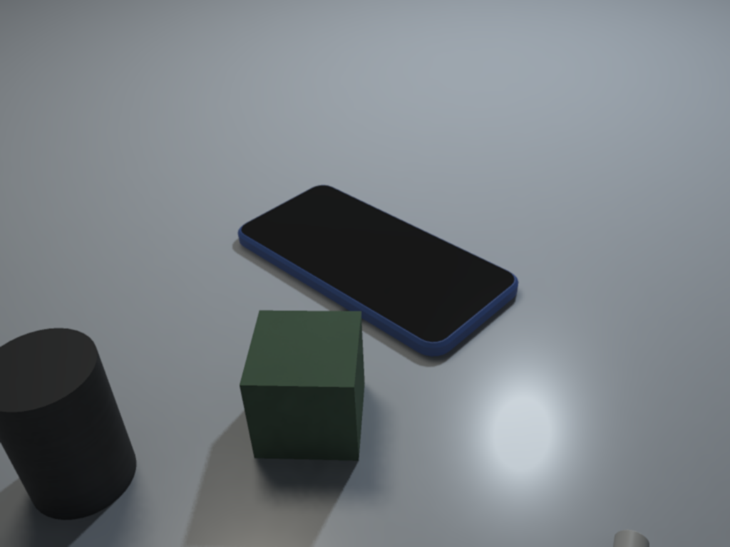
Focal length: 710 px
farthest of pixel [43, 511] and pixel [441, 281]: pixel [441, 281]
nearer the camera, the phone at [381, 268] or pixel [706, 147]: the phone at [381, 268]
estimated depth of the cylinder at [63, 424]: 22.8 centimetres
